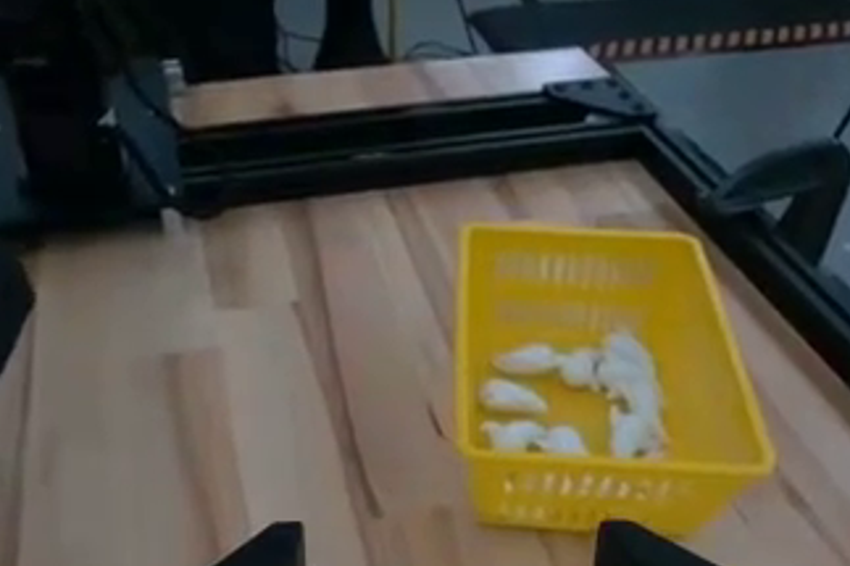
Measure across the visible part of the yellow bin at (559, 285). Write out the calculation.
Physical size ≈ 13.3 cm
Edges: (457, 374), (751, 388)
Size in pixels = √((751 − 457)² + (388 − 374)²) = 294 px
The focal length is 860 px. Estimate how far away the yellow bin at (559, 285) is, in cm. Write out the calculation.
Depth = focal length × physical size ÷ size in pixels = 860 × 13.3 ÷ 294 = 38.9 cm
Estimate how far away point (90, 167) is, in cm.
48.7
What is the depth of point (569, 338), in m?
0.427
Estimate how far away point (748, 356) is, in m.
0.429
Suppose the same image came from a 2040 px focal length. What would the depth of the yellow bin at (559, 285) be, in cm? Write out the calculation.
Depth = focal length × physical size ÷ size in pixels = 2040 × 13.3 ÷ 294 = 92.3 cm
